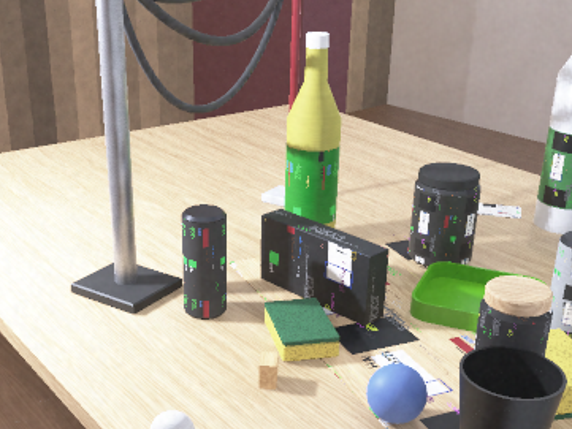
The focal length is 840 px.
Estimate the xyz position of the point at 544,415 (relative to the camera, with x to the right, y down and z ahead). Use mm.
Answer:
(212, 165, 687)

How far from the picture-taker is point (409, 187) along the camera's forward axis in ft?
4.912

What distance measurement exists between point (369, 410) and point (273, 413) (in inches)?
3.90

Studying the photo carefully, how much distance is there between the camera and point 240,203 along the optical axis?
1.402 metres

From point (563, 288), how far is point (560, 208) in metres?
0.386

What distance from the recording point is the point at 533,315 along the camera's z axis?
2.462 feet

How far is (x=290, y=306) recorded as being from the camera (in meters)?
0.996

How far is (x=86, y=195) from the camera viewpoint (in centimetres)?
142.1

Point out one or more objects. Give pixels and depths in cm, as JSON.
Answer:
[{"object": "bottle", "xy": [314, 140], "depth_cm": 116.0}, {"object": "box", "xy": [324, 265], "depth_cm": 103.4}]

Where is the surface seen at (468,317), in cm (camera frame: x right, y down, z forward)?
(21.7, 12.3, 100.1)

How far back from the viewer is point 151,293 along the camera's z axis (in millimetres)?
1046

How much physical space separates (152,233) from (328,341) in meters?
0.439

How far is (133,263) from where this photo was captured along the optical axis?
106.3 centimetres

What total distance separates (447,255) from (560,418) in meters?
0.357

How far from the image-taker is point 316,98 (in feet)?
3.787
